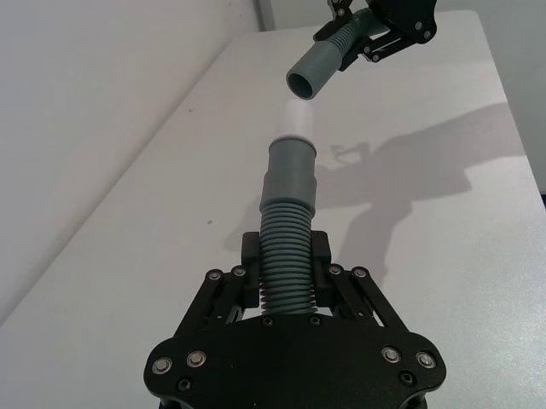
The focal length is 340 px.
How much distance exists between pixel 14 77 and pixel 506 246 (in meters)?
0.525

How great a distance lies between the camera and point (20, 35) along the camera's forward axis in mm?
355

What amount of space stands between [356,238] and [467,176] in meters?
0.153

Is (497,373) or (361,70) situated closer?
(497,373)

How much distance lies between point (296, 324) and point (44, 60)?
1.399 feet

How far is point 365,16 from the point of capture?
0.262 m

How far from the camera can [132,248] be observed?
0.392 meters

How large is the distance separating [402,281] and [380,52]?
0.655ft

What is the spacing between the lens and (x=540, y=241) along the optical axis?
309 mm

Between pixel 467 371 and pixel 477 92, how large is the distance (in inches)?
16.01

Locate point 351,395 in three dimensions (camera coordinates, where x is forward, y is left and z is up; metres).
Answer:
(0.095, -0.022, -0.054)

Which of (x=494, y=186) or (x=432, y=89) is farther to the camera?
(x=432, y=89)

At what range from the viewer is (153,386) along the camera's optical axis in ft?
0.319

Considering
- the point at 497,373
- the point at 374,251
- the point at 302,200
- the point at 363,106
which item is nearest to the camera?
the point at 302,200

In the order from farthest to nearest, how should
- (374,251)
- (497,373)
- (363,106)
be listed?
(363,106)
(374,251)
(497,373)

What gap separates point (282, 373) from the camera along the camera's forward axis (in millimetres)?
101

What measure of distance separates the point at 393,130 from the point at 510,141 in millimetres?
137

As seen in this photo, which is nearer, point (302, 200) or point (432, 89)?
point (302, 200)

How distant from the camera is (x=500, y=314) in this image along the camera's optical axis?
271mm

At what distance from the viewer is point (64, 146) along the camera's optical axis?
1.360ft

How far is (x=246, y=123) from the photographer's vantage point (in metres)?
0.536

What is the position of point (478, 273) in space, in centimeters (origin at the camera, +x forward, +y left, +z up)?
(29.8, -18.4, -6.1)

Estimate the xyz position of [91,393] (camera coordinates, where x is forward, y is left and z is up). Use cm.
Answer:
(28.4, 15.5, -16.1)
